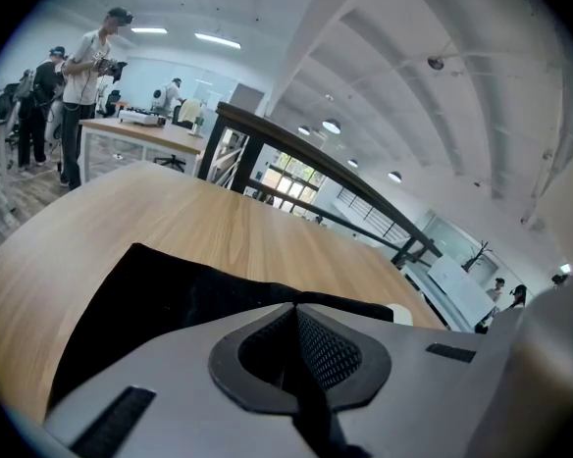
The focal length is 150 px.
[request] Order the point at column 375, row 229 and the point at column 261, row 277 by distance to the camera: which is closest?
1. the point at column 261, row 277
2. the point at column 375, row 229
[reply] 1
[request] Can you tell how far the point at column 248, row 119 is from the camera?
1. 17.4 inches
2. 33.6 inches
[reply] 1
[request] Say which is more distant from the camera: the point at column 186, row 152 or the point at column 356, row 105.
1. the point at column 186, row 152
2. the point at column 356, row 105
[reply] 2
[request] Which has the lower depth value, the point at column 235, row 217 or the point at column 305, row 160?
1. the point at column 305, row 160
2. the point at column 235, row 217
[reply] 2
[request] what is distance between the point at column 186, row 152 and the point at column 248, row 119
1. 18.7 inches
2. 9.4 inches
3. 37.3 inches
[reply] 1
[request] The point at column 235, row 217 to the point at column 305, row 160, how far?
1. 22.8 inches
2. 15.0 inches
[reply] 2
